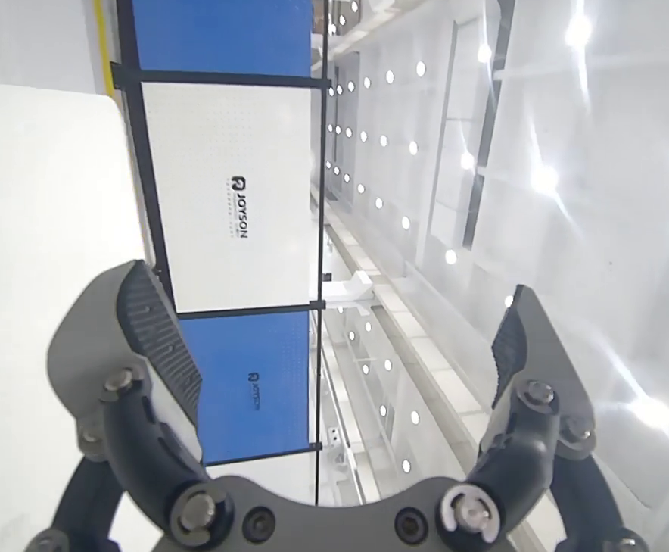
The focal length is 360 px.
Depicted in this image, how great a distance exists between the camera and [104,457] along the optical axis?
0.080 m

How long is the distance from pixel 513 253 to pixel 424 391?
304.5 centimetres

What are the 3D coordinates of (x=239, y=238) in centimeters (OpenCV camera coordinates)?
(-62.6, -24.7, 239.6)

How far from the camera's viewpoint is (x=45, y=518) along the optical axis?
203 mm

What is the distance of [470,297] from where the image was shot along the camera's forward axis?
21.818 ft

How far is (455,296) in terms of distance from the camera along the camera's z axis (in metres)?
6.991

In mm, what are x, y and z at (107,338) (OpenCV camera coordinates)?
(-54, 15, 85)

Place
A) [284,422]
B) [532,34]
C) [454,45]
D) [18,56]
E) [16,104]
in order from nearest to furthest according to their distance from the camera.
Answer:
[16,104] < [18,56] < [284,422] < [532,34] < [454,45]

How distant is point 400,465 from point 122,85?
7.435 m

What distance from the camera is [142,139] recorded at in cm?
205.0

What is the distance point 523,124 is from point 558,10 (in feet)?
4.841

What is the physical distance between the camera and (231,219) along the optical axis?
2.337m

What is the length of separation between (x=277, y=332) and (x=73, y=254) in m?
2.524

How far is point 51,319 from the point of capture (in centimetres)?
22.2

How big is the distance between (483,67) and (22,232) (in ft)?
22.580

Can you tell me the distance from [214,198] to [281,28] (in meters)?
1.044

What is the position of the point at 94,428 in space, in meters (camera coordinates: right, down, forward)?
(-0.054, 0.034, 0.080)

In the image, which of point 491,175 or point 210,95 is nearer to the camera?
point 210,95

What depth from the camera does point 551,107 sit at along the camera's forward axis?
15.681 ft

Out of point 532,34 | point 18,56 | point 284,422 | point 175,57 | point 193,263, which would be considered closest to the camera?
point 18,56

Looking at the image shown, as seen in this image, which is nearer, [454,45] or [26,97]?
[26,97]

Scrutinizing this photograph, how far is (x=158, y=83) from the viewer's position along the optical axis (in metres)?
1.952

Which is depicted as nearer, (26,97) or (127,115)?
(26,97)
